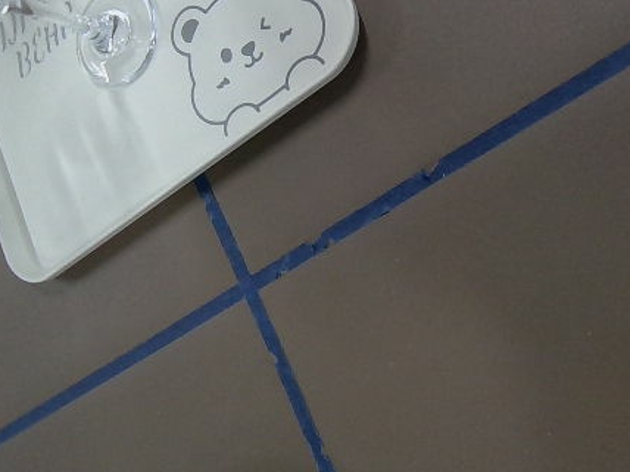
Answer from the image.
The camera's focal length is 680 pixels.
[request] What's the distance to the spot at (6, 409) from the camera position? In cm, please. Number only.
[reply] 51
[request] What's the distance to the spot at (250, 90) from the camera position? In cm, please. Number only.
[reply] 41
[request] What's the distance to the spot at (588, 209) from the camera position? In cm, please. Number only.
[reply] 32
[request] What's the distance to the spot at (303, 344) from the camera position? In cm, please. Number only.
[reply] 39
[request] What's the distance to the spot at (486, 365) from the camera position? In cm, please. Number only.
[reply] 34
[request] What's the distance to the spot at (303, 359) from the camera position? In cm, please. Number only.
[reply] 39
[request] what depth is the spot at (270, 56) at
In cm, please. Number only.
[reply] 40
